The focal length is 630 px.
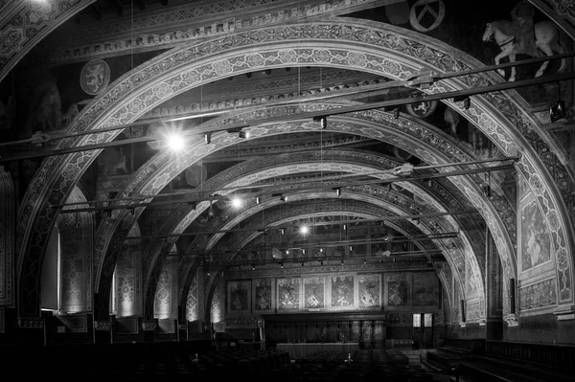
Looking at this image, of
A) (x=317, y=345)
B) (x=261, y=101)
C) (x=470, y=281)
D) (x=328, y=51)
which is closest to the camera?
(x=328, y=51)

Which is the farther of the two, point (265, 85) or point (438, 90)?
point (265, 85)

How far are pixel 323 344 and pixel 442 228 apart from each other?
430 inches

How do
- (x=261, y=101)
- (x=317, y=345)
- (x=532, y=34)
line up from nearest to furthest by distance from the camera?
(x=532, y=34) → (x=261, y=101) → (x=317, y=345)

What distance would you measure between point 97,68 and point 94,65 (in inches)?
4.1

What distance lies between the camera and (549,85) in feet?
39.3

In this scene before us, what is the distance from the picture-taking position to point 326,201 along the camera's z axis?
112 feet

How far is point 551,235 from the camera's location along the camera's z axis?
12594 mm

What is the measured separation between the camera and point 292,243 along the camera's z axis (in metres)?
37.9

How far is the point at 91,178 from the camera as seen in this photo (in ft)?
70.8

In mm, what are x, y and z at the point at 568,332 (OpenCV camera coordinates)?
(5342, 2694, 11875)

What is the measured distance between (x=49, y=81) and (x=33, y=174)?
242cm

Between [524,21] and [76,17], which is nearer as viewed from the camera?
[524,21]

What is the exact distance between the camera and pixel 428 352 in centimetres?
2697

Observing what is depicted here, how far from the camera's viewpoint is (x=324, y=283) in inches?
1544

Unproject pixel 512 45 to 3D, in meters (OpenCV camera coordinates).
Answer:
(4.23, -2.74, 11.78)

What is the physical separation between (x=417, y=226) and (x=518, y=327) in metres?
15.1

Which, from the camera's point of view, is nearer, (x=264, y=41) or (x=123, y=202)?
(x=264, y=41)

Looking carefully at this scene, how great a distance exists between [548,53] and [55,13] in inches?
378

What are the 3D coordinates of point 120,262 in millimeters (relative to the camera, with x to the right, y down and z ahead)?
(-7138, 3068, 26688)

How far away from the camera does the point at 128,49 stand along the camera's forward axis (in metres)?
14.7

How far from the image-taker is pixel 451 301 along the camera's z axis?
1264 inches

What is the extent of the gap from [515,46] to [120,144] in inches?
302
